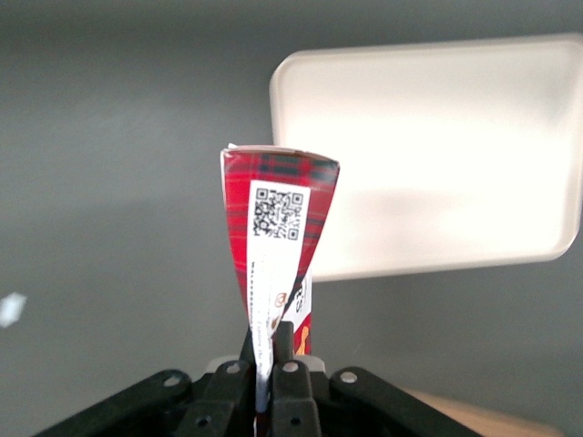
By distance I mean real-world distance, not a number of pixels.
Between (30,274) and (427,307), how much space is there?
0.509 metres

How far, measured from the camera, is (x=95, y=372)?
467mm

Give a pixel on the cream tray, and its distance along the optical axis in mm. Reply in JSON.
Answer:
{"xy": [437, 154], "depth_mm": 427}

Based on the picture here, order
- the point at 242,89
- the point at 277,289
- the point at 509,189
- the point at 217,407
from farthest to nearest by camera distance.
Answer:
1. the point at 509,189
2. the point at 242,89
3. the point at 277,289
4. the point at 217,407

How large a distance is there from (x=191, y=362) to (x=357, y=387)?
424 millimetres

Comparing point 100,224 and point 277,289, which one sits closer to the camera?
point 277,289

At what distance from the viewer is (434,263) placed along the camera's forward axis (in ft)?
1.505

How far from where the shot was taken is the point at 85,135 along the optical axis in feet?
1.323

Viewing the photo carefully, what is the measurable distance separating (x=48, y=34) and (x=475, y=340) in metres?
0.643

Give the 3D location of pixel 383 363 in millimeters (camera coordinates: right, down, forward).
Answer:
(124, 195, 488)

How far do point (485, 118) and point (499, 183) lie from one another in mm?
83

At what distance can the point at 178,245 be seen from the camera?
17.19 inches

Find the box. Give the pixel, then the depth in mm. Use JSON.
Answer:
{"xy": [278, 228], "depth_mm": 113}

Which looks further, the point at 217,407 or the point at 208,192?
the point at 208,192

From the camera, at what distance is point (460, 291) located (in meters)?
0.470

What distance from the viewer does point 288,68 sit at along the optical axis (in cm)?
39.8

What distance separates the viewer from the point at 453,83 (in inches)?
16.16

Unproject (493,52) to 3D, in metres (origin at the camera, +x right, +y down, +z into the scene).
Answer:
(0.230, -0.198, 0.406)

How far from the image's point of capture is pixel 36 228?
1.387 feet
